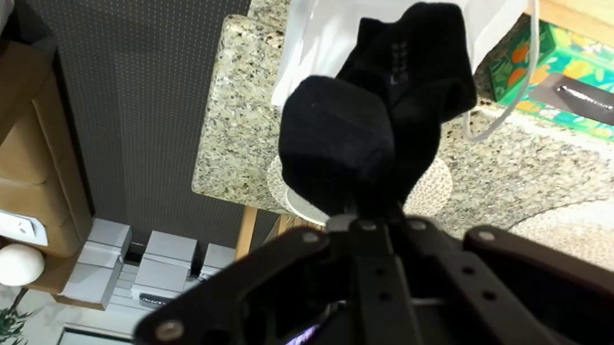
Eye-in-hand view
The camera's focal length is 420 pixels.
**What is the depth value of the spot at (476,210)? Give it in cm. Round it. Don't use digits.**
ninety centimetres

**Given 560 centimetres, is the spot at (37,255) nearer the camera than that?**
yes

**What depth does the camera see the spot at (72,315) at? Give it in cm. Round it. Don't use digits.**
three hundred forty-seven centimetres

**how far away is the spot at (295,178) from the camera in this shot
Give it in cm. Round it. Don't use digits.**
seventeen centimetres

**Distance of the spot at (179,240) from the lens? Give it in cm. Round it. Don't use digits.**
three hundred fifty-seven centimetres

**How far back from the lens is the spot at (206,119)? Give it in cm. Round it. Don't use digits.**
seventy-four centimetres

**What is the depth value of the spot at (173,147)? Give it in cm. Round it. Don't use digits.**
two hundred forty-nine centimetres

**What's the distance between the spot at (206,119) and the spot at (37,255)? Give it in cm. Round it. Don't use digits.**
two hundred seventy-eight centimetres

